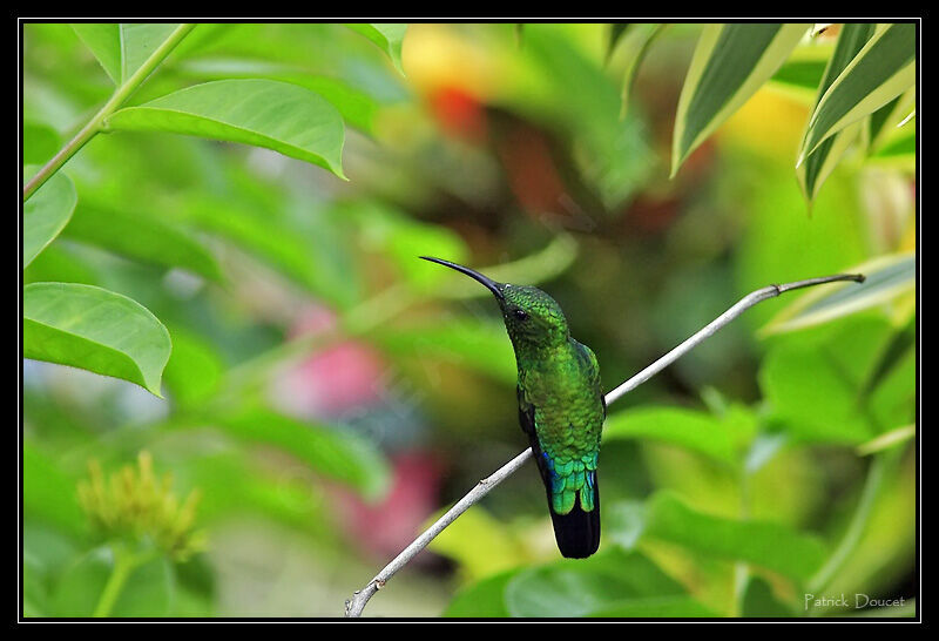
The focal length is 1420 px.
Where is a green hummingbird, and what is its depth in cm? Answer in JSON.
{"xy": [555, 409], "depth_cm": 48.6}
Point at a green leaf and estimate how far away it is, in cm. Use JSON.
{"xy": [248, 117], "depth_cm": 49.0}
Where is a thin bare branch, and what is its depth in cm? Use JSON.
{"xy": [609, 397], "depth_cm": 47.7}
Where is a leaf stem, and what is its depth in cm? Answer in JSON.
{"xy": [105, 110], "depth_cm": 49.5}
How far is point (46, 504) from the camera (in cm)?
67.8
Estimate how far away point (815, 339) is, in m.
0.674
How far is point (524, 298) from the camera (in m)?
0.474
